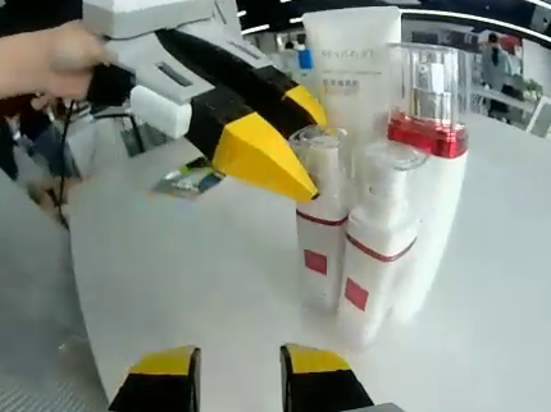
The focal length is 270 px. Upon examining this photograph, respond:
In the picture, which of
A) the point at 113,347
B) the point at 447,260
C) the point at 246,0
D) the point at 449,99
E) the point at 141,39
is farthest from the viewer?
the point at 246,0

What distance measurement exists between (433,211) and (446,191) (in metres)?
0.01

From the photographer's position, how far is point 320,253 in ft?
0.46

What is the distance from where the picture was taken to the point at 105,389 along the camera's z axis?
12.5 cm

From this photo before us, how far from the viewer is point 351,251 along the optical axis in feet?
0.40

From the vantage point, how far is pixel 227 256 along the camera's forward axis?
243 mm

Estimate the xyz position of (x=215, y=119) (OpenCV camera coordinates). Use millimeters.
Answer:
(-24, -37, 108)

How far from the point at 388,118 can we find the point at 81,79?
7.91 inches

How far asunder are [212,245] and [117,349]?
0.445 ft

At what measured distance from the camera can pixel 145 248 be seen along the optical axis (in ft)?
0.87

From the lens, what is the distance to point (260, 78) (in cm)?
14.0

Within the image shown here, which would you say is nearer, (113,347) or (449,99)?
(449,99)

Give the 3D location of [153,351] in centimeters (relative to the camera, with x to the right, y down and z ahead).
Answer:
(-8.4, 10.2, 15.7)

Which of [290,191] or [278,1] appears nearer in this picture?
[290,191]

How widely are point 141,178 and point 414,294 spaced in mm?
465

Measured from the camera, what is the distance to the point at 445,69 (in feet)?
0.29

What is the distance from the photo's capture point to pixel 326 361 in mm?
83

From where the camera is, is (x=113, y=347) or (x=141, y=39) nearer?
(x=141, y=39)

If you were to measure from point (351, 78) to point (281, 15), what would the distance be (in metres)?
5.66

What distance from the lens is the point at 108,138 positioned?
1.62m

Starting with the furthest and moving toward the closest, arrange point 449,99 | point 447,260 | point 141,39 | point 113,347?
point 447,260, point 113,347, point 141,39, point 449,99

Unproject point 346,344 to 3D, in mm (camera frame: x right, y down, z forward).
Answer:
(49, 88, 155)

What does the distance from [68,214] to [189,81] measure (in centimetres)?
41.2
